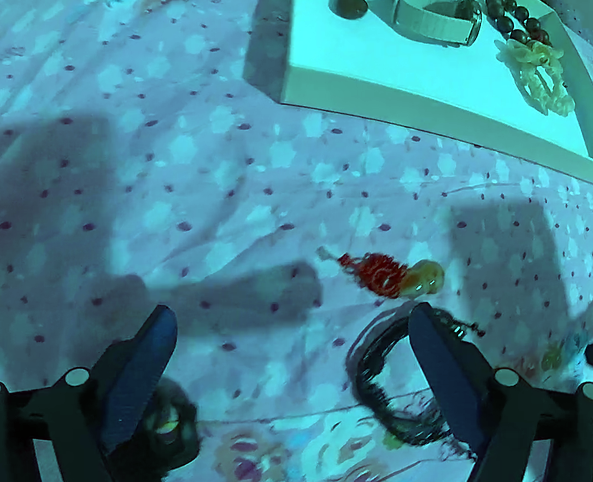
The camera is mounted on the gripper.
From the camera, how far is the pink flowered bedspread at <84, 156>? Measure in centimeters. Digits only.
15.2
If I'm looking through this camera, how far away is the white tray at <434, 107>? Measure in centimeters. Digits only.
16.9
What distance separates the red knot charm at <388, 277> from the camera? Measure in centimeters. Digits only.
16.7
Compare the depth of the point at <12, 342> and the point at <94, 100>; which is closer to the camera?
point at <12, 342>
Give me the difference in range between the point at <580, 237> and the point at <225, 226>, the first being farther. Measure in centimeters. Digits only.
4.9
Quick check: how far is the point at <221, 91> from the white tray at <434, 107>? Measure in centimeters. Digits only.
12.2
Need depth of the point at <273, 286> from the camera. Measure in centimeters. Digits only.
15.8
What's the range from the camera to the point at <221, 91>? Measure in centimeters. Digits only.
17.5
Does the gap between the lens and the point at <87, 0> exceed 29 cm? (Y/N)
N
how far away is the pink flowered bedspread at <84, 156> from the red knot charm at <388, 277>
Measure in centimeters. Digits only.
17.3
